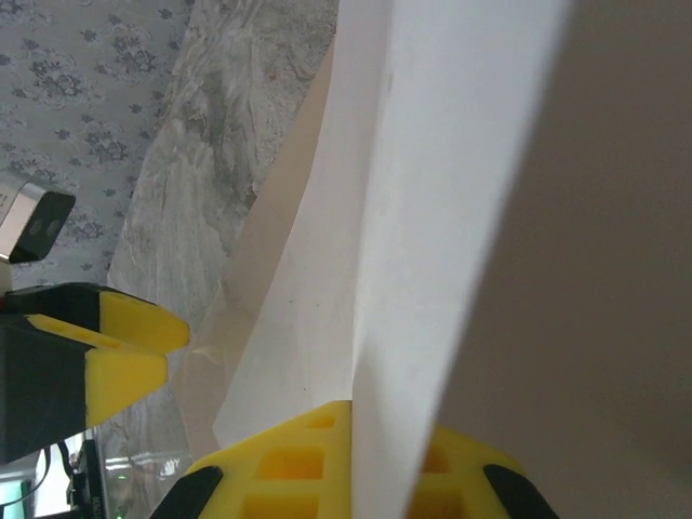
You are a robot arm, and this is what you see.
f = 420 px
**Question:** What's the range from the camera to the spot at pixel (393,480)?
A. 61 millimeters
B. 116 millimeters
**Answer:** A

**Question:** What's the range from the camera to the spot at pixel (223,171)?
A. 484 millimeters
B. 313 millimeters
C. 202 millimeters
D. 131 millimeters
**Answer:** B

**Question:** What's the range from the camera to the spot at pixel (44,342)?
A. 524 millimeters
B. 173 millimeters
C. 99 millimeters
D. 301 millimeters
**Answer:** B

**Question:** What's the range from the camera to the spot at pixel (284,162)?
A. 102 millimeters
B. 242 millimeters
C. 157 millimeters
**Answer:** B

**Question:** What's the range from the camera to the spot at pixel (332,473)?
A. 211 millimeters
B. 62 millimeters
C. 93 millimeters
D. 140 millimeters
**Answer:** B

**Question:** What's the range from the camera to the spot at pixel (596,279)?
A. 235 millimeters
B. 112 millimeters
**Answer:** B

